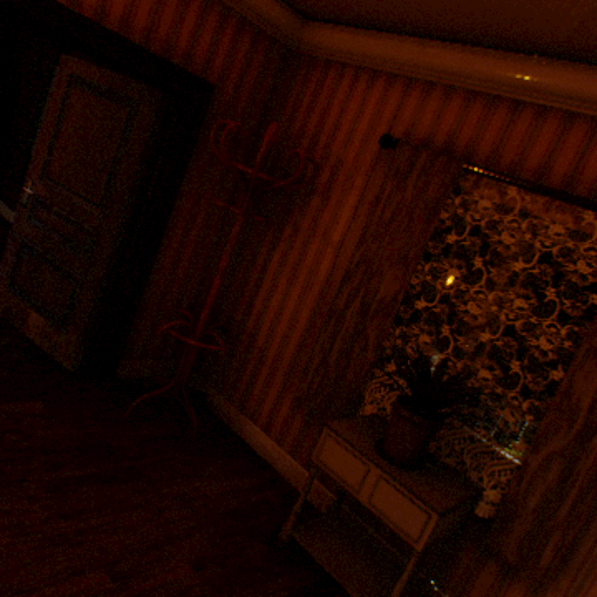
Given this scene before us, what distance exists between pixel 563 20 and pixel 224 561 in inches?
128

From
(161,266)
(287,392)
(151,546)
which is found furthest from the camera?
(161,266)

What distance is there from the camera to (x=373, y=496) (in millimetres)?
2763

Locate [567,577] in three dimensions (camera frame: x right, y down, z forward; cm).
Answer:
(140, 145, 269)

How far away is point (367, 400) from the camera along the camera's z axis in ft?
13.7

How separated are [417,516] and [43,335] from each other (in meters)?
3.36

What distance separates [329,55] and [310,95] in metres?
0.32

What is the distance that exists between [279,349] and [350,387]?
0.80 meters

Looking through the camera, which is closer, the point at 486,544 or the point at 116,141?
the point at 486,544

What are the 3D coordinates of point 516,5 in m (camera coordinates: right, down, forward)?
(1.05, -1.40, 2.48)

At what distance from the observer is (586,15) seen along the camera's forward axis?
2296 millimetres

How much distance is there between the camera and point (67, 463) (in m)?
3.24

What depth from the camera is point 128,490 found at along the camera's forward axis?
321cm

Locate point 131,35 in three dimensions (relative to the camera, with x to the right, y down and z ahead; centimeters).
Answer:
(-105, -166, 342)

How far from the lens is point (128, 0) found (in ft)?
10.9

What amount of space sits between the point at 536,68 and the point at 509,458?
1606 cm

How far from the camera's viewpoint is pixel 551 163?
9.60 ft

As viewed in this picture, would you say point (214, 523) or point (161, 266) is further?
point (161, 266)

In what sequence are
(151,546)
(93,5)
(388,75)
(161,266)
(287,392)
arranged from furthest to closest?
1. (161,266)
2. (287,392)
3. (388,75)
4. (93,5)
5. (151,546)

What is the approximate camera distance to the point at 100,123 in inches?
164

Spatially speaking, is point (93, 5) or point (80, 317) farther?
point (80, 317)

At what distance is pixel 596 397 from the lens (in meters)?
2.57

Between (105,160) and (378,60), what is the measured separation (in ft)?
7.12
